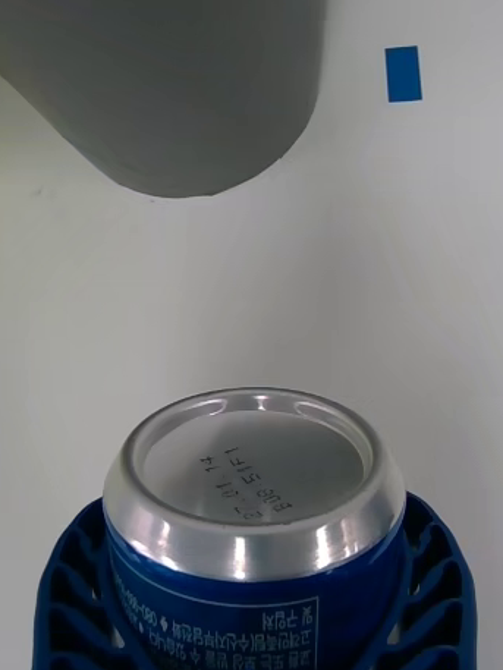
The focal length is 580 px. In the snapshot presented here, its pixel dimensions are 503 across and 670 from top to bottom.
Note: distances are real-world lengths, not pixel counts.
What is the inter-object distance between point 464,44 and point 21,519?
1.171 ft

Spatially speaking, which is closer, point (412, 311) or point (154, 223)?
point (412, 311)

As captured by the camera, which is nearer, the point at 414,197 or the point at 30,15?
the point at 30,15

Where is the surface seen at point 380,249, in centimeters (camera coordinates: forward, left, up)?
(30.2, -6.8, 4.5)

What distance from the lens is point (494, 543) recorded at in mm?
261

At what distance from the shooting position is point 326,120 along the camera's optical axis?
32.6cm

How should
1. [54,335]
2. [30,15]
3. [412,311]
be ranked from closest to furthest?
[30,15], [412,311], [54,335]

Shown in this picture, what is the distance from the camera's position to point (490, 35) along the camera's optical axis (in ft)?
1.069

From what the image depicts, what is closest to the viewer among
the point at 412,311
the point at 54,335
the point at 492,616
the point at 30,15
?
the point at 30,15

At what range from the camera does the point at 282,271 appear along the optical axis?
12.05 inches

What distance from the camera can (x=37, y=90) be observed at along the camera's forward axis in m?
0.236

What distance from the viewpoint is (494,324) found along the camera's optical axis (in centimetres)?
28.5

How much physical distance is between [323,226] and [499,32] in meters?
0.159

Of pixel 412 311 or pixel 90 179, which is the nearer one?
pixel 412 311

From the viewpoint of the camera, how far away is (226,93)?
9.47 inches

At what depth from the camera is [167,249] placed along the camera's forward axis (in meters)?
0.318

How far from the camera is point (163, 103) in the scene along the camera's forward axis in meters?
0.234

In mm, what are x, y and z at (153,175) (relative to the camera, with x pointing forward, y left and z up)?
(300, 52, 84)

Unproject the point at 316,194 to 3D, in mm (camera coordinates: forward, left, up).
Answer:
(315, -36, 78)

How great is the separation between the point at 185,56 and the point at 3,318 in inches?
7.31

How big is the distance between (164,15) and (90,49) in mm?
30

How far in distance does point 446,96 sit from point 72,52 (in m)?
0.216

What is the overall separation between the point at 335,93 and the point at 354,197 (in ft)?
0.226
